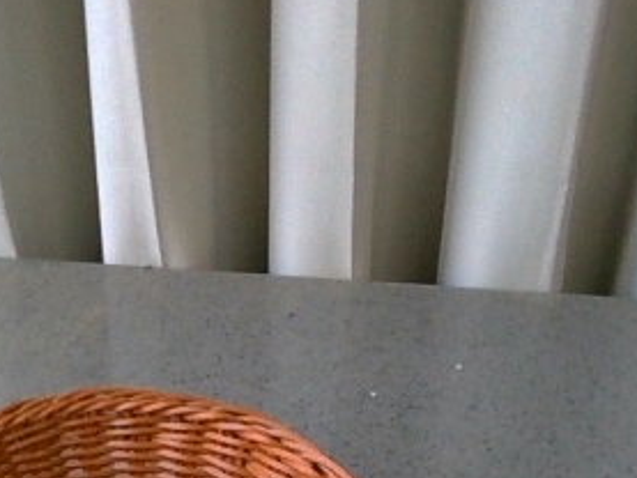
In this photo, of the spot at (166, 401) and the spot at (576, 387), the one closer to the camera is the spot at (166, 401).
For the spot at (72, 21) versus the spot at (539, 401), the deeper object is the spot at (72, 21).
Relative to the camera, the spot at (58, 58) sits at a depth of 65 cm.
